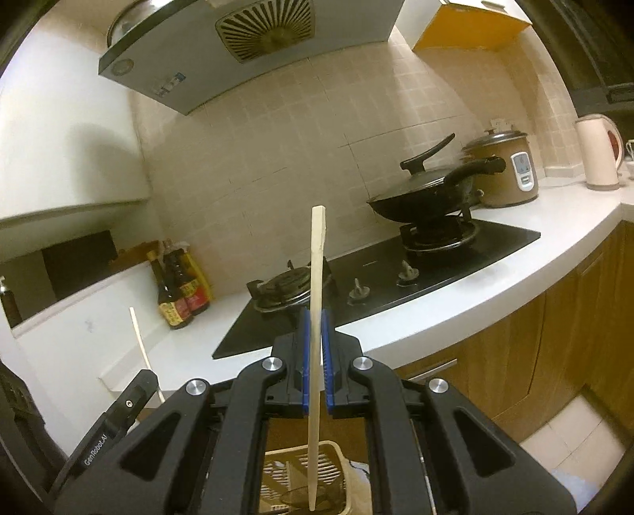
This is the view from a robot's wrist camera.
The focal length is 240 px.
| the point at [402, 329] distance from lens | 0.320m |
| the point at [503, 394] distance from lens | 0.364m |
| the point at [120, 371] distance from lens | 0.448m |
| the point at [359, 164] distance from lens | 0.818m |
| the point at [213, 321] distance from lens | 0.667m |
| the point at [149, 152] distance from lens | 0.817m |
